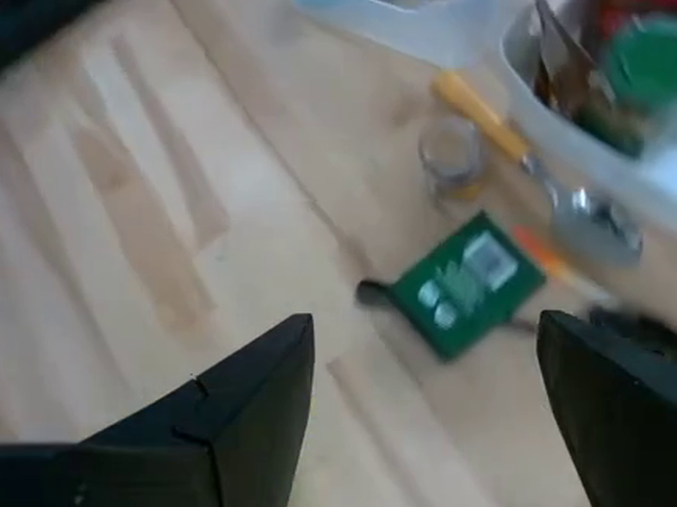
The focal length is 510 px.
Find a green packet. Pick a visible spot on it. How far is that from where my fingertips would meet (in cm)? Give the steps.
Where the fingertips would meet: pixel (438, 340), depth ≈ 10.9 cm
Green packet: pixel (461, 290), depth ≈ 30.1 cm
Ahead = object depth - fingertip depth = 30.1 - 10.9 = 19.2 cm
Right of the fingertips ≈ 3.3 cm
Down from the fingertips ≈ 0.3 cm
Total distance = sqrt(ahead^2 + right^2 + down^2) = sqrt(19.2^2 + 3.3^2 + 0.3^2) = 19.5 cm
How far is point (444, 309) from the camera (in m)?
0.300
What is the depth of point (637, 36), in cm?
23.6
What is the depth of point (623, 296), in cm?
31.3
